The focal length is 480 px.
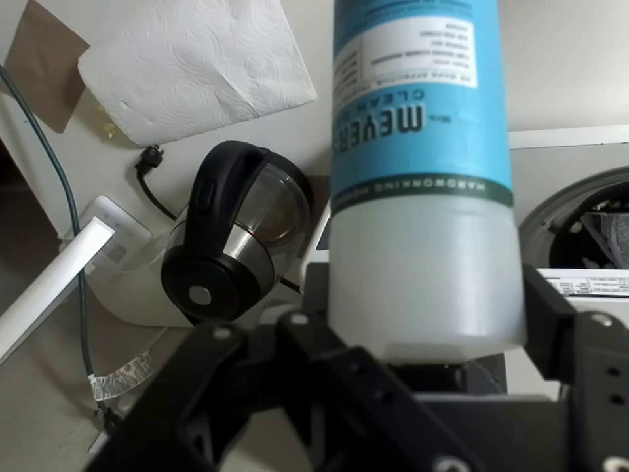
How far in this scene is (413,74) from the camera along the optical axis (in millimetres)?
143

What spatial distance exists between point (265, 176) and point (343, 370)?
562mm

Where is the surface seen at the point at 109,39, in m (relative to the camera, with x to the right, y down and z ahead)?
(-0.261, -0.251, 0.623)

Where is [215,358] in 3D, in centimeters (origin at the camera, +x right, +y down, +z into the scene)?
(-2.2, 2.7, 10.8)

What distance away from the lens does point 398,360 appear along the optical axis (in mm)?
129

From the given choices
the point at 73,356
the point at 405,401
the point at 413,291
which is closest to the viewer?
the point at 405,401

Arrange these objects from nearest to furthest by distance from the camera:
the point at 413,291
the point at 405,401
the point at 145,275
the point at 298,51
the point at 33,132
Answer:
the point at 405,401
the point at 413,291
the point at 298,51
the point at 33,132
the point at 145,275

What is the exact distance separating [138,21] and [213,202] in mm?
269

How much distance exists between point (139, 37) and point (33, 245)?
858 mm

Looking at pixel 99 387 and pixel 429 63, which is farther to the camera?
pixel 99 387

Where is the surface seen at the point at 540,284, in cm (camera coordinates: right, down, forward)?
(7.0, 1.5, 14.7)

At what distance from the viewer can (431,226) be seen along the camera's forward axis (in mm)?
132

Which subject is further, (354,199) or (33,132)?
(33,132)

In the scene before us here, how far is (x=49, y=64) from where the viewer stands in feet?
2.169

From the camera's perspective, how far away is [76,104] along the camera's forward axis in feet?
2.282

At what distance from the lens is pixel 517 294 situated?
0.139 m

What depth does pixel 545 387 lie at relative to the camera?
14.91 inches

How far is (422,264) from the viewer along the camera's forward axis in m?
0.130

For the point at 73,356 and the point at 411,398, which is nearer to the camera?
the point at 411,398

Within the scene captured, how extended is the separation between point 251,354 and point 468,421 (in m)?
0.052

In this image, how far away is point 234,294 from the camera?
547mm

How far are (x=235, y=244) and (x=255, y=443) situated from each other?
1.087 feet
